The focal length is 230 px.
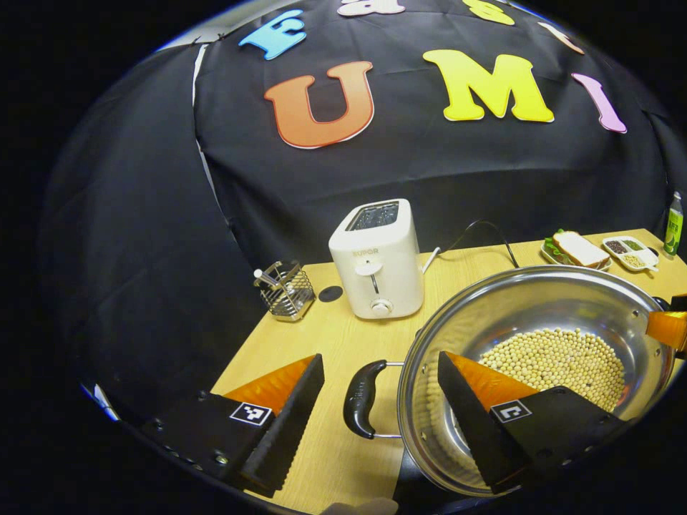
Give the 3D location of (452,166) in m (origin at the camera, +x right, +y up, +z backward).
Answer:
(0.257, 0.259, -0.474)

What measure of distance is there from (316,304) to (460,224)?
42.0cm

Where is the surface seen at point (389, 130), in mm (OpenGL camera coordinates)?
(98, 355, -473)

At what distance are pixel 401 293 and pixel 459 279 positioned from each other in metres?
0.160

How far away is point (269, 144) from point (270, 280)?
0.447 metres

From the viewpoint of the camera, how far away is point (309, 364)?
0.128 meters

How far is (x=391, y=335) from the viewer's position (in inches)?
12.34

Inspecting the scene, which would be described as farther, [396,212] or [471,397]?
[396,212]

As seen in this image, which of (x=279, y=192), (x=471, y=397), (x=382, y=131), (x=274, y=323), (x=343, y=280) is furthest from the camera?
(x=279, y=192)

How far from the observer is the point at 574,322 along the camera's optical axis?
0.485 ft

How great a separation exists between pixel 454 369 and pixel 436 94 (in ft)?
2.056

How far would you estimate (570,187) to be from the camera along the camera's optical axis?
1.237 feet

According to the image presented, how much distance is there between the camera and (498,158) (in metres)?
0.428

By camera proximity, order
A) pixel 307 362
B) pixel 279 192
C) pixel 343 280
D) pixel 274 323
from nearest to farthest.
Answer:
pixel 307 362 < pixel 343 280 < pixel 274 323 < pixel 279 192

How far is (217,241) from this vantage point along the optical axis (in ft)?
2.046

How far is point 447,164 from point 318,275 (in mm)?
448

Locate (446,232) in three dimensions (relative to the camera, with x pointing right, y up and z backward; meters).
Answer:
(0.267, 0.076, -0.553)

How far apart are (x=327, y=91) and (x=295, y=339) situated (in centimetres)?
64.7

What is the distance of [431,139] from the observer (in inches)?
18.12

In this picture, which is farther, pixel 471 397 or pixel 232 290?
pixel 232 290

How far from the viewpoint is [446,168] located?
48.1 cm

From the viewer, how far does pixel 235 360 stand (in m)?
0.329

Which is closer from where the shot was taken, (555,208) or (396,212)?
(396,212)
